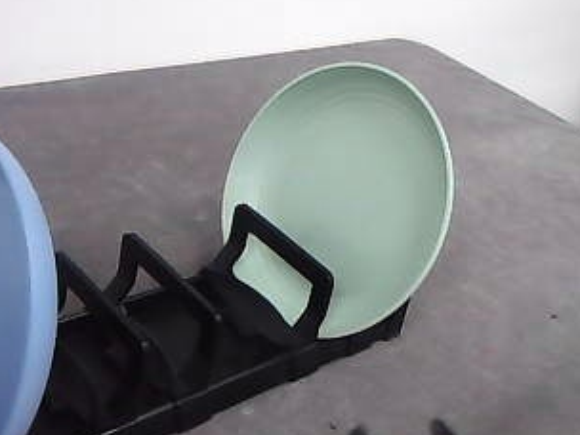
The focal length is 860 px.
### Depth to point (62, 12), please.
Roughly 92.1 cm from the viewpoint.

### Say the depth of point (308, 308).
Roughly 59.6 cm from the viewpoint.

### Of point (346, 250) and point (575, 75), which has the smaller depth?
The closer one is point (346, 250).

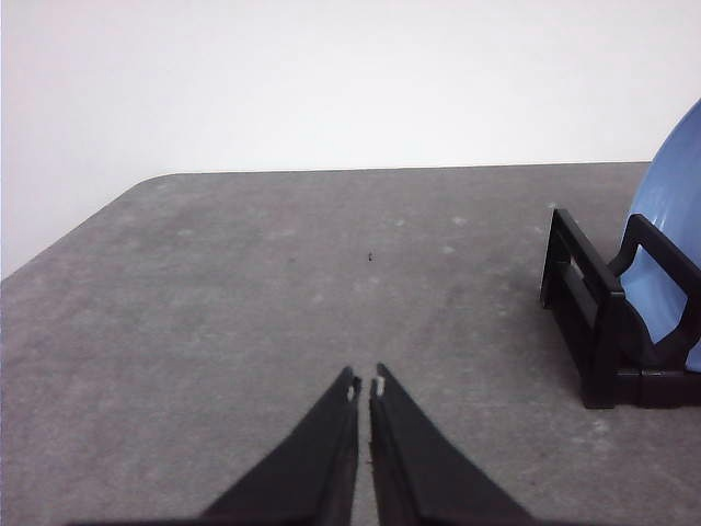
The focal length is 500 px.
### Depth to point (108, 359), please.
Roughly 35.6 cm from the viewpoint.

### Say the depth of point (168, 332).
Roughly 38.3 cm from the viewpoint.

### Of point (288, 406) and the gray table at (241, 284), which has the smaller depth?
The closer one is point (288, 406).

